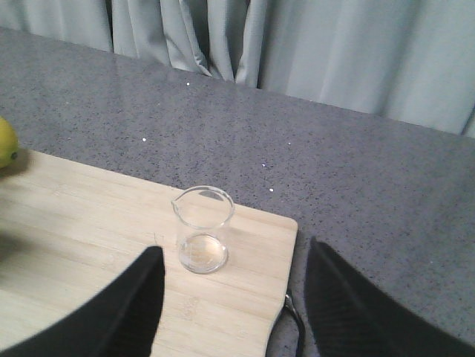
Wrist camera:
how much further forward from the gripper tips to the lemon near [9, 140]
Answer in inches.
10.1 inches
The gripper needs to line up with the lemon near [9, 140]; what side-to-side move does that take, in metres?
0.226 metres to the left
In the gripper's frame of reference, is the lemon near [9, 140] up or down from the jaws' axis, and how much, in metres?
0.030 metres down
